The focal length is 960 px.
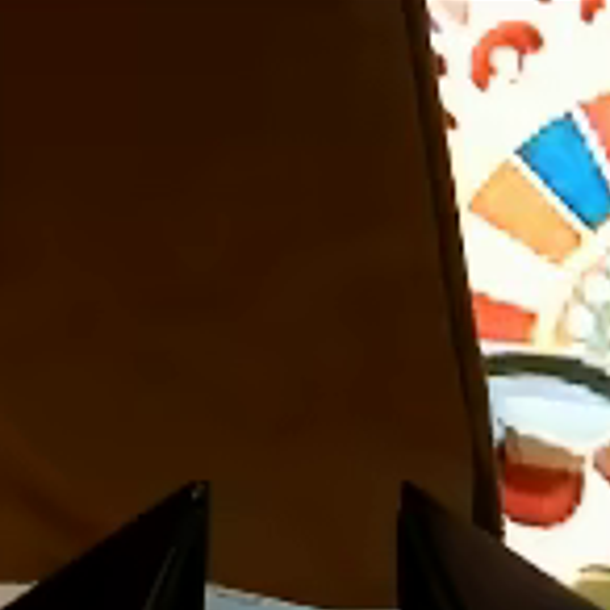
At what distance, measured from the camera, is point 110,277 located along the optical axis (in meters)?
0.305

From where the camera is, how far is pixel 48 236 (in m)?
0.310

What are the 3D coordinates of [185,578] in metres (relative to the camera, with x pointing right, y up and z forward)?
(-0.018, -0.041, 0.140)

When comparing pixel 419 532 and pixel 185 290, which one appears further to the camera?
pixel 185 290

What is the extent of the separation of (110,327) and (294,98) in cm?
9.9

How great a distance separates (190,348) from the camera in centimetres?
30.1

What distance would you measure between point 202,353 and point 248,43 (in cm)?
9.3

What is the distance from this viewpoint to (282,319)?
0.286m

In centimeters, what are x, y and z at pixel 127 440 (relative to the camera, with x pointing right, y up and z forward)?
(-6.1, -4.6, 32.2)

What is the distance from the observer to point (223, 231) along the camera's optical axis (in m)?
0.284

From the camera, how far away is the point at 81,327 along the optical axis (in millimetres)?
316

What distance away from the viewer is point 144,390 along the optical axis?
0.313m

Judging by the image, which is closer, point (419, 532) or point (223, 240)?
point (419, 532)

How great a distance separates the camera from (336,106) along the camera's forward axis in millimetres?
261

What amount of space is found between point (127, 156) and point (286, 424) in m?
0.094

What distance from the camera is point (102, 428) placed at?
32.5cm

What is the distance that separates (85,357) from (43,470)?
0.056m

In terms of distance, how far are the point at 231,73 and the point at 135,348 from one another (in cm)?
9.4

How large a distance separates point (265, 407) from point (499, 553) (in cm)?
16.9

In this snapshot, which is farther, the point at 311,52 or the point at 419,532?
the point at 311,52

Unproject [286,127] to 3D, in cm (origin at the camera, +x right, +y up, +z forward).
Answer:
(-0.5, 4.8, 26.7)
